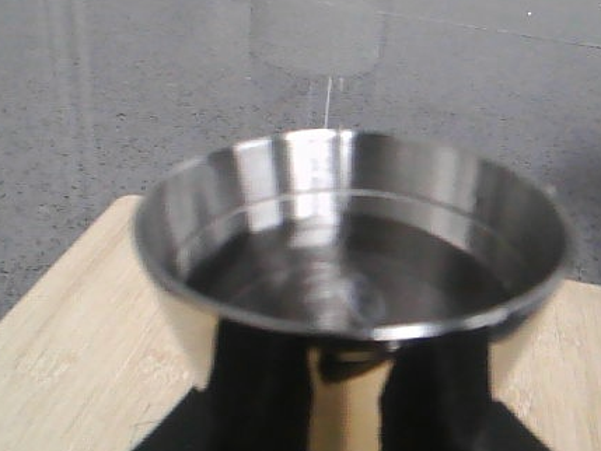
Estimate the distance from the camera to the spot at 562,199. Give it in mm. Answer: 419 millimetres, roughly.
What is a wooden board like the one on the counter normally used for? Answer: It is normally used as a surface for cutting or preparing food.
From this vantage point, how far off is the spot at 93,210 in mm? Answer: 361 millimetres, roughly.
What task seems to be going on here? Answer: Picking up or placing a metal bowl
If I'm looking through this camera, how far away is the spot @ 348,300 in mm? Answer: It's roughly 92 millimetres from the lens.
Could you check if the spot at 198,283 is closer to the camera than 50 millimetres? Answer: Nope
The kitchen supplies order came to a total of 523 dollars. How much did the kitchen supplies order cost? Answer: 523 dollars
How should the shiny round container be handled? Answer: Grip it gently and keep it level so that anything inside doesn't spill and the metal isn't dented.
